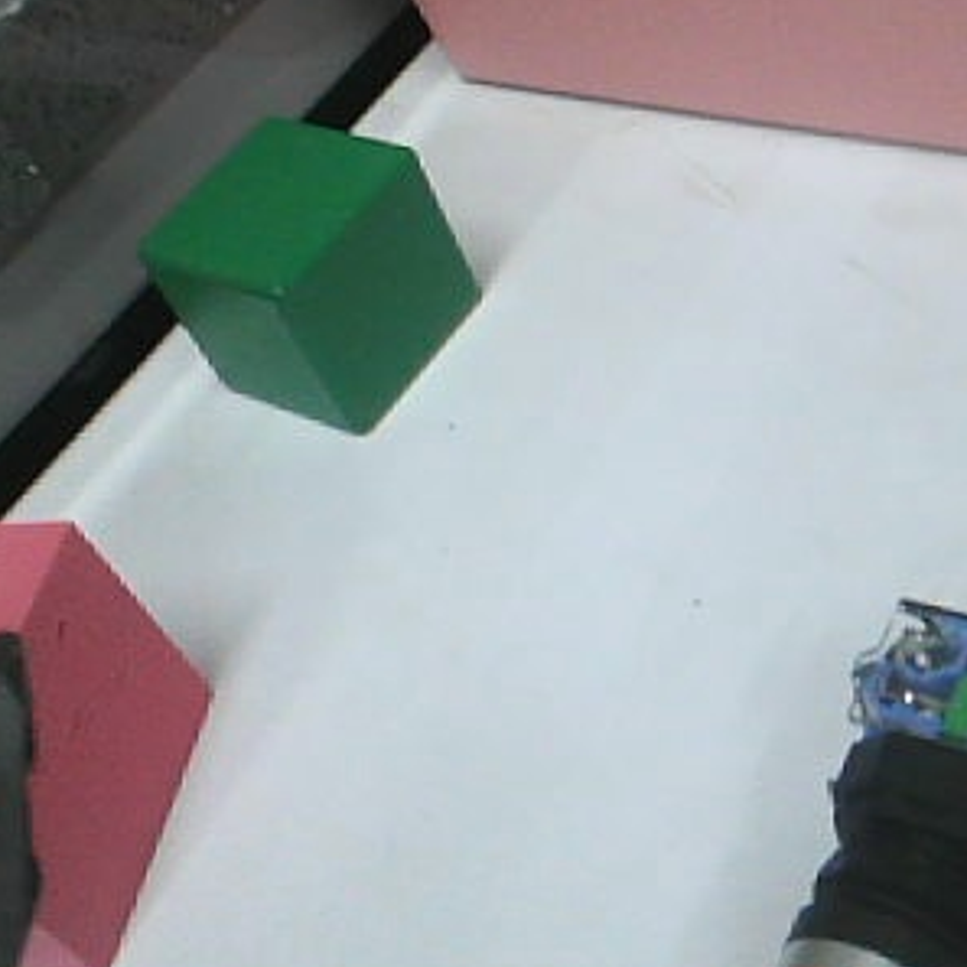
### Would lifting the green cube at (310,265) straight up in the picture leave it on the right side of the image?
no

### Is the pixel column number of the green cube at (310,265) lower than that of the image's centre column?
yes

